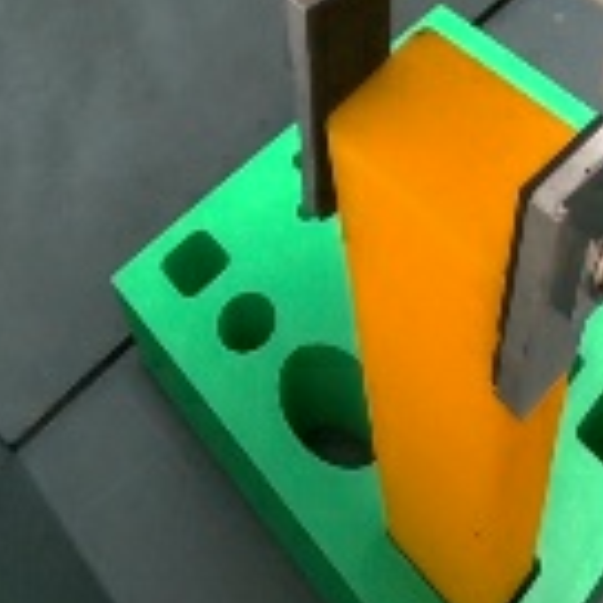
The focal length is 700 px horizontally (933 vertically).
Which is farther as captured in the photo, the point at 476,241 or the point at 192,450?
the point at 192,450

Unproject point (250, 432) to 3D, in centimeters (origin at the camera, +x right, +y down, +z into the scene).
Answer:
(-2.1, 4.1, 28.8)

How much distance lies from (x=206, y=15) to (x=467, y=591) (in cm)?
28.8

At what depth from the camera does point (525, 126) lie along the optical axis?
0.445 ft

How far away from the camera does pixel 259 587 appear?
0.306 m

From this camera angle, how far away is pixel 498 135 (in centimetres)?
13.6

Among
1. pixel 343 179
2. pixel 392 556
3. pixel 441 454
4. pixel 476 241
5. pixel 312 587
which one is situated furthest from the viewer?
pixel 312 587

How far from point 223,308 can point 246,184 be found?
0.060 metres

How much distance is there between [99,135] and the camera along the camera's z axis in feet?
1.250

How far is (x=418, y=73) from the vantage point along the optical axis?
14.8cm

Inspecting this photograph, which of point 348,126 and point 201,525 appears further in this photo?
point 201,525

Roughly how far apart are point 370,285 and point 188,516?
0.655ft

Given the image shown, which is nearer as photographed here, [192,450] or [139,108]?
[192,450]

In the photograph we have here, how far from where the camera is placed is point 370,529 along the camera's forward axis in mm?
259

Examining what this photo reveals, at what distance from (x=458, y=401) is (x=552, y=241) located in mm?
56

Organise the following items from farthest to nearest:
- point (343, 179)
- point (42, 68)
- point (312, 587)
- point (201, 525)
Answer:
point (42, 68) → point (201, 525) → point (312, 587) → point (343, 179)

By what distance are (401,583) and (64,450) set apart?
0.627ft

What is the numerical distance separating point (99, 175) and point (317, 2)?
0.266 meters

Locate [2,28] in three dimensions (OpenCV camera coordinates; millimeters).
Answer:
(-142, -96, 363)

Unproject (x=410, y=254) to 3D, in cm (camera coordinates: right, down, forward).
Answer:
(2.2, -0.7, 14.0)

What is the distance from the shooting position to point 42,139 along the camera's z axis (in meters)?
0.369

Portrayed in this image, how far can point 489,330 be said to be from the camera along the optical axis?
0.426ft

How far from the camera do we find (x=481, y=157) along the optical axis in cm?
13.4
